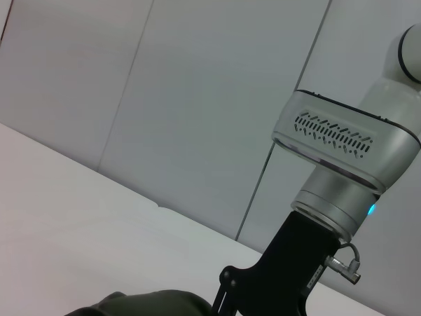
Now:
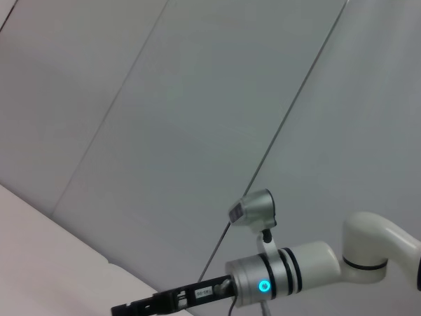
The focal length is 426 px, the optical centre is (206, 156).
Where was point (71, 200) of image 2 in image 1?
[114, 152]
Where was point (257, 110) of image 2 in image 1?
[286, 37]
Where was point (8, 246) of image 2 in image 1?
[64, 203]
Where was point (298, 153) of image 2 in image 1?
[333, 77]
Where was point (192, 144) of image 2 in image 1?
[223, 82]
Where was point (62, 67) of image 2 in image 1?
[82, 21]
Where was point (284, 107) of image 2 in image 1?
[314, 30]
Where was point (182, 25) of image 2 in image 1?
out of view
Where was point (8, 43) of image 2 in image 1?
[26, 3]
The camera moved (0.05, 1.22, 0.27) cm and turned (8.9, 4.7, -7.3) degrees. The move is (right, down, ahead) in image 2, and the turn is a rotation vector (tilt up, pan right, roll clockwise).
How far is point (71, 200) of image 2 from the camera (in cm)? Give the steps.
Match in image 1: (114, 152)
Lens distortion: small
With the camera's turn undone = (114, 152) rotated by (-8.9, -4.7, 7.3) degrees = (73, 205)
Shift in y = 205 - 200 = 5 px, too small to triangulate
Depth by eye ≈ 99.4 cm
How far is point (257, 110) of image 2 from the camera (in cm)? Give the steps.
Match in image 1: (286, 37)
Lens distortion: small
With the camera's turn undone = (286, 37) rotated by (-8.9, -4.7, 7.3) degrees = (258, 115)
Shift in y = 115 - 110 = 5 px, too small to triangulate
Depth by eye ≈ 90.4 cm
